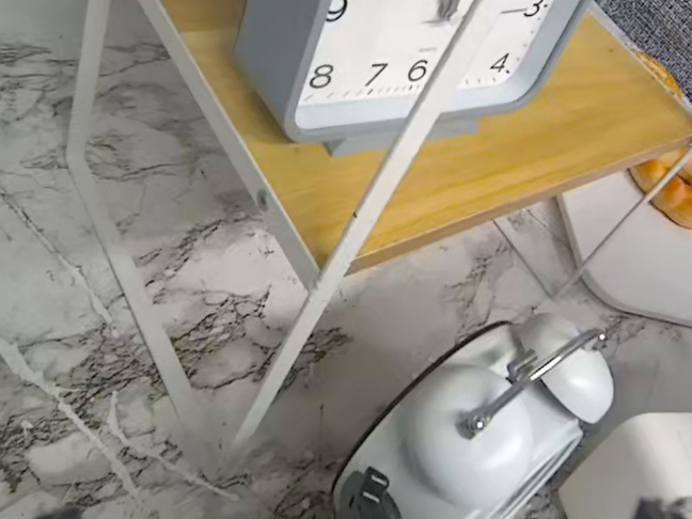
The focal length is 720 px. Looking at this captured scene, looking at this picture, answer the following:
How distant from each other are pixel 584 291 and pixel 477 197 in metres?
0.270

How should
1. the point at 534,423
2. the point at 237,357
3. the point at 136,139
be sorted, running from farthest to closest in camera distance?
1. the point at 136,139
2. the point at 237,357
3. the point at 534,423

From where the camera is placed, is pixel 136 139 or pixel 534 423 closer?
pixel 534 423

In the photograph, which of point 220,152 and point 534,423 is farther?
point 220,152

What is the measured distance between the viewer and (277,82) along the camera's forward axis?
250 millimetres

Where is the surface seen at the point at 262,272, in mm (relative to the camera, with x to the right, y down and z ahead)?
(-49, 5, 431)

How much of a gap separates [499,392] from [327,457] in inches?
5.21

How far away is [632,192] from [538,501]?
306 mm

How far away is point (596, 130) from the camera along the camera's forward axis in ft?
1.191

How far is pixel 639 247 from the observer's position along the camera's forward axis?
589 mm

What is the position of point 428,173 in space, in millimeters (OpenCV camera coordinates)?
(35, -35, 295)

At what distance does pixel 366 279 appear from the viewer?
1.523 feet

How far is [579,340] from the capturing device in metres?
0.313

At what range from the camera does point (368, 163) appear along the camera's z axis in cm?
27.5

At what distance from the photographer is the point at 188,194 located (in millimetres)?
440

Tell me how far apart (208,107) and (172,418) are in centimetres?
16.1

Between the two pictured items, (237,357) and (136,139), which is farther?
(136,139)

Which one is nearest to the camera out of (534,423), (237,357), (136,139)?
(534,423)

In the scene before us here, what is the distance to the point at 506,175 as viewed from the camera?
316 millimetres

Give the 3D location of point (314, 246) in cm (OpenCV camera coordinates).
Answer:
(-1.1, -0.6, 24.9)

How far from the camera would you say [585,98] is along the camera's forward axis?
37.6 centimetres

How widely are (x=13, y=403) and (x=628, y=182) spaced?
1.686 ft

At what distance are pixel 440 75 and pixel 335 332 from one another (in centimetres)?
26.5
